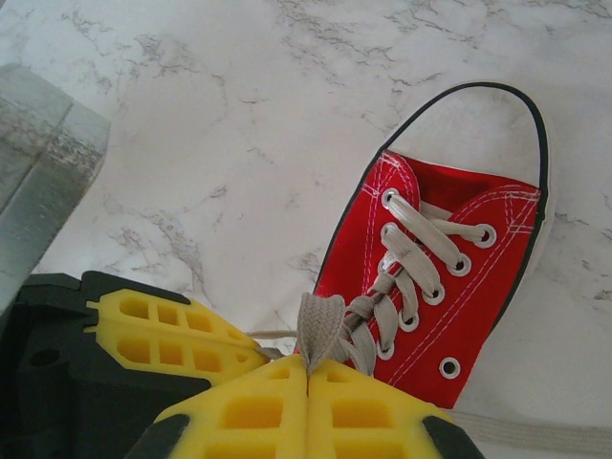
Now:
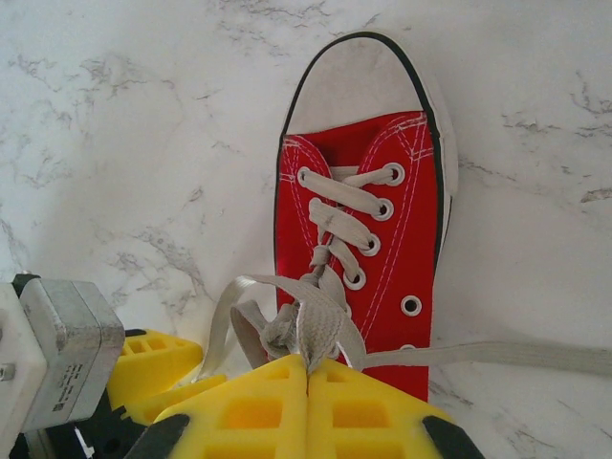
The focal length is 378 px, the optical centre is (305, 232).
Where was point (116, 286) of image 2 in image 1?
[111, 260]
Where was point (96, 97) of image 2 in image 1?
[142, 71]
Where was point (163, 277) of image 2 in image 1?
[163, 264]
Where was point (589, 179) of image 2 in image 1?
out of view
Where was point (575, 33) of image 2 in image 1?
out of view
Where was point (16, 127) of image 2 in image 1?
[52, 78]
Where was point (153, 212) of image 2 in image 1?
[170, 198]
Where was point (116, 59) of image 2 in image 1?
[172, 42]
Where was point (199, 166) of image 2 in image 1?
[229, 166]
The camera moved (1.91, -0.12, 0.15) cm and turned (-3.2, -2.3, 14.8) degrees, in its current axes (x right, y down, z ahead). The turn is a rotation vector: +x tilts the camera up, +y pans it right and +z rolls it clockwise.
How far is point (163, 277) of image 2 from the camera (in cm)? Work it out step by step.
In image 1: (163, 264)
Lens distortion: small
Without the rotation = (163, 264) rotated by (3.2, 2.3, -14.8) degrees = (191, 275)
Shift in x = 191 − 163 = 28 px
Pixels from centre = 191 − 305 = -114 px
Depth = (focal length × move right − pixels from centre × move ahead) / shift = (378 × 1.91 − (-114) × 0.15) / 28 = (721.98 − (-17.1)) / 28 = 739.08 / 28 = 26.4 cm
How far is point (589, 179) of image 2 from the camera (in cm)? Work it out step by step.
In image 1: out of view, so can't triangulate
Depth ≈ 15.8 cm
